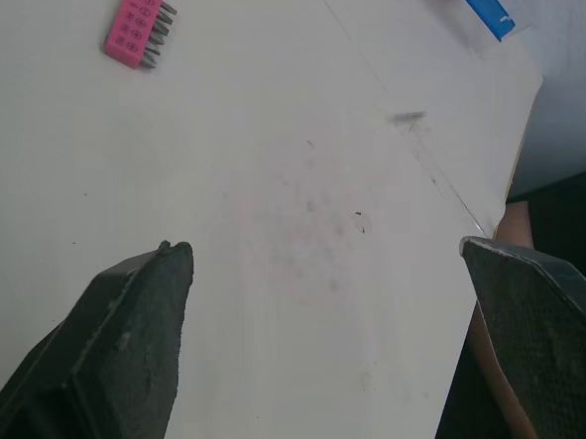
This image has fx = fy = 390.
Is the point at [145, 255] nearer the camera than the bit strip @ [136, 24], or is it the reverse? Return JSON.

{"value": "point at [145, 255]"}

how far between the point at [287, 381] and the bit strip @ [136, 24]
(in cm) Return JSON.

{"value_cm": 18.8}

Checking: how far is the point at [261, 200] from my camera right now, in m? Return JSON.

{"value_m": 0.217}

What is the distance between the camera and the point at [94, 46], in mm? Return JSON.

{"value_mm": 178}

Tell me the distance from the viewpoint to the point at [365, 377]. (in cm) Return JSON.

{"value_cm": 22.8}

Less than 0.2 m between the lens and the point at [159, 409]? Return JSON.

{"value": true}

